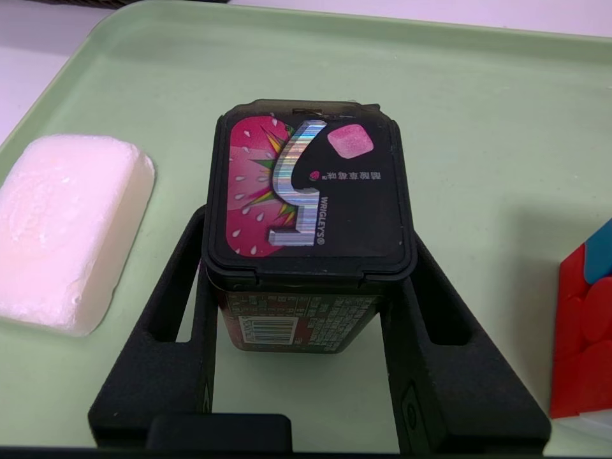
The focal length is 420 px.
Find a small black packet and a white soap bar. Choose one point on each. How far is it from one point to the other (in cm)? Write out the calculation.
Small black packet: at (308, 192), depth ≈ 9.6 cm
White soap bar: at (56, 230), depth ≈ 16.4 cm
Gap across the image ≈ 9.2 cm
Depth gap = 16.4 − 9.6 = 6.8 cm
Total distance = √(gap across the image² + depth gap²) = √(9.2² + 6.8²) = 11.4 cm
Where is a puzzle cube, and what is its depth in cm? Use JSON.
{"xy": [611, 306], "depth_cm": 10.8}
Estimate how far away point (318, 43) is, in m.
0.227
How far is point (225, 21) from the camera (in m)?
0.245
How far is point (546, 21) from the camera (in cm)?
20.6
